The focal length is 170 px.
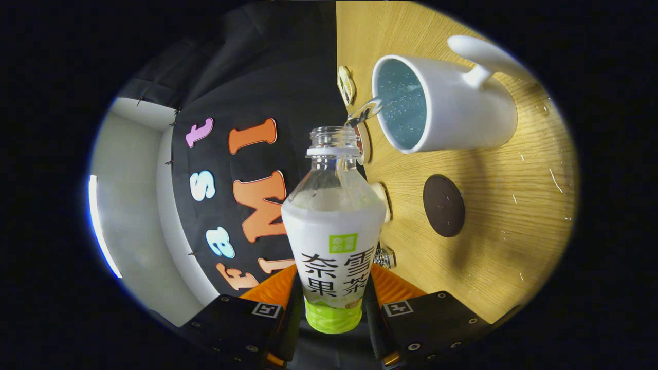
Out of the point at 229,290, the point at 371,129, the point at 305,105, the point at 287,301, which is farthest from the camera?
the point at 229,290

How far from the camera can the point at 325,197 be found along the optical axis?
80 millimetres

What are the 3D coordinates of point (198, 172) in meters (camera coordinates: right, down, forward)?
(-0.803, -0.132, 0.761)

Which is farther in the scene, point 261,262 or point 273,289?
point 261,262

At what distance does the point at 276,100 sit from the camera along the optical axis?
0.710 m

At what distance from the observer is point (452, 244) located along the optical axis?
16.1 cm

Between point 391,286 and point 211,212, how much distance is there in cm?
101.0

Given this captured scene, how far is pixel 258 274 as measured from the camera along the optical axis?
0.790 metres

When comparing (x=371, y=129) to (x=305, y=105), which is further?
(x=305, y=105)

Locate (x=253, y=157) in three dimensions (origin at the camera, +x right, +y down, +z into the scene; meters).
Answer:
(-0.387, -0.189, 0.734)

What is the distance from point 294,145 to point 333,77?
477 mm

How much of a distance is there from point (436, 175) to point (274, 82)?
95.7 cm

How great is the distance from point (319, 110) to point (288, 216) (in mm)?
772

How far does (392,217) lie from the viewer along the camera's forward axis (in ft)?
1.343

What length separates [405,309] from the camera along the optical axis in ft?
0.189

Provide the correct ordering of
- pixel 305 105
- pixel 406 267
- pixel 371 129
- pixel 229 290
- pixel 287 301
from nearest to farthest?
pixel 287 301 → pixel 406 267 → pixel 371 129 → pixel 305 105 → pixel 229 290

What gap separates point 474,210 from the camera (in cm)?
11.8

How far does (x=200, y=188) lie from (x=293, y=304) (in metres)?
1.031

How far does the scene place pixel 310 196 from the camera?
8.2cm

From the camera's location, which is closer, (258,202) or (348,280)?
(348,280)

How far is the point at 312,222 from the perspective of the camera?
0.074 meters

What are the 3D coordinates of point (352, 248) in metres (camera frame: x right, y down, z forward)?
(0.010, 0.033, 0.079)

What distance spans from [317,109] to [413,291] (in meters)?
0.823
